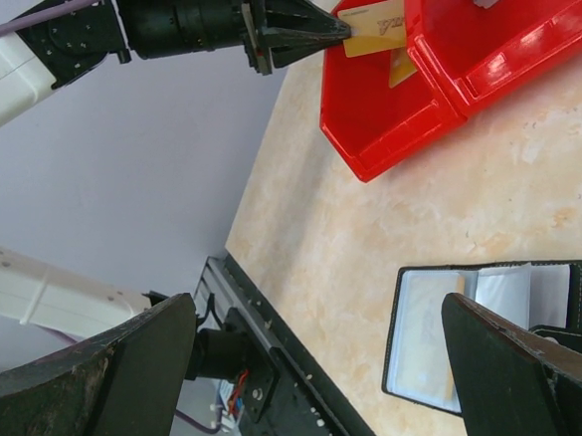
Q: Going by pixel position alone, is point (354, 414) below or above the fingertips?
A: Below.
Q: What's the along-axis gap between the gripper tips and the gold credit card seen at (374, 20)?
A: 0.334m.
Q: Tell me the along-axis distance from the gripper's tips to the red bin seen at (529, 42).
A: 0.181m.
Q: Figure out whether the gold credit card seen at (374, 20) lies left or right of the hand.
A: Right.
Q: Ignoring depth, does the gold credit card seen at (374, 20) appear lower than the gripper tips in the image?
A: No.
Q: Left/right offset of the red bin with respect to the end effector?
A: Right: 0.127m.
